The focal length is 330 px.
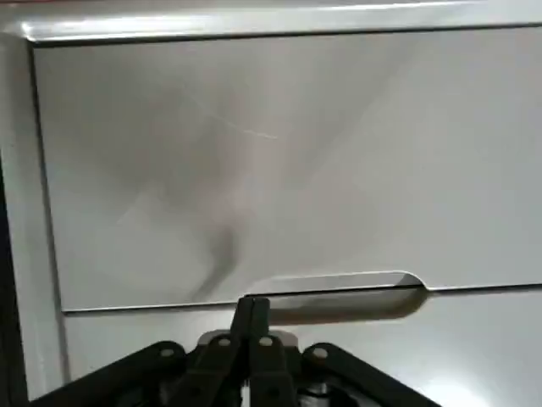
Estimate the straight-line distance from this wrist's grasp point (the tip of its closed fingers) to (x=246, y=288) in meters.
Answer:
0.030

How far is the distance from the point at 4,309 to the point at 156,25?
180mm

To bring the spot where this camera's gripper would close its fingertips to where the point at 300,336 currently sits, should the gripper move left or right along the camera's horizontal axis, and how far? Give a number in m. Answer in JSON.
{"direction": "right", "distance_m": 0.024}

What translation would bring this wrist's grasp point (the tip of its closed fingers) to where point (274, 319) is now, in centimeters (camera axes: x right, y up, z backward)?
(1.0, -1.3, -3.3)

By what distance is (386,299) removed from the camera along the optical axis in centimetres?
19.5

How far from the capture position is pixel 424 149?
0.588 feet

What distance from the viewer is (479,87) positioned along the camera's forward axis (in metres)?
0.177

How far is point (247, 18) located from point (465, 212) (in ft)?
0.514

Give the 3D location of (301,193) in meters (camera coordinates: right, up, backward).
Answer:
(0.016, 0.008, -0.181)

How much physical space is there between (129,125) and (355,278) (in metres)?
0.152

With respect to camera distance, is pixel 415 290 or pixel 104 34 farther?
pixel 415 290

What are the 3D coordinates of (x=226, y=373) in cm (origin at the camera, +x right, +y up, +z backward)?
(-1.3, -4.7, -9.4)

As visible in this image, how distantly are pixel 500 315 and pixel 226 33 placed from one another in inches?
8.58

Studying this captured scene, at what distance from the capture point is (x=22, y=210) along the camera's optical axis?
17.5 centimetres

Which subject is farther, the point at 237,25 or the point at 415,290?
the point at 415,290

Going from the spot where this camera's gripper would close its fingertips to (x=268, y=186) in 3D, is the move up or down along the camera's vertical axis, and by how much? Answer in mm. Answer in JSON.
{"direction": "up", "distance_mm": 62}

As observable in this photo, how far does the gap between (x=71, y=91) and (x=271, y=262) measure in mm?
143

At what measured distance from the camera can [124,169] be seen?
7.07 inches

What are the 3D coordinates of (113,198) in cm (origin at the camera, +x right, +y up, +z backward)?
(-8.7, 0.5, -18.0)

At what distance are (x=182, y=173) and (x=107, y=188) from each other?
0.042 meters

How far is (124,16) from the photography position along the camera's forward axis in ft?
0.539

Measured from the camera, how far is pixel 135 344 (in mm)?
188

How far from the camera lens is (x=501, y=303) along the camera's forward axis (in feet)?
0.609

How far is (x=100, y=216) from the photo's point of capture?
181mm
